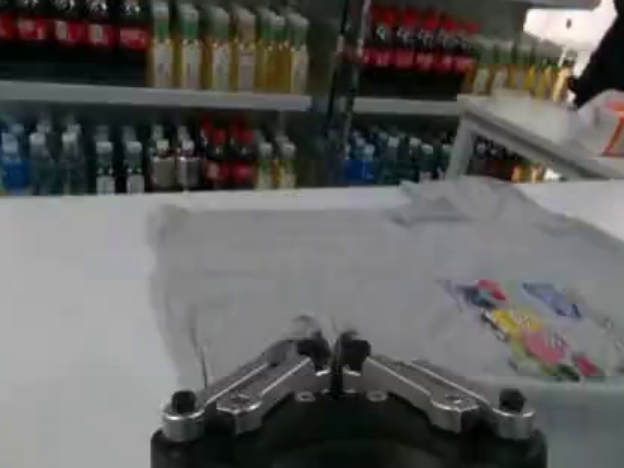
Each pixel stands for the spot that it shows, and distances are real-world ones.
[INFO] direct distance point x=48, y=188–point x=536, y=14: 1.81m
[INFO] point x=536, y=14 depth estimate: 1.89m
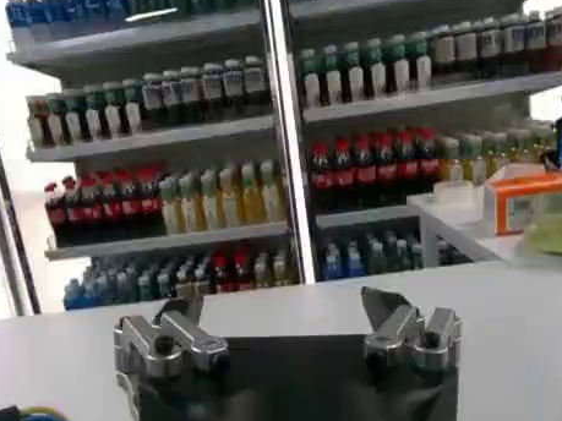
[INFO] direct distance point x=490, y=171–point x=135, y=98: 1.23m
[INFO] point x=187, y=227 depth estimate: 1.42m
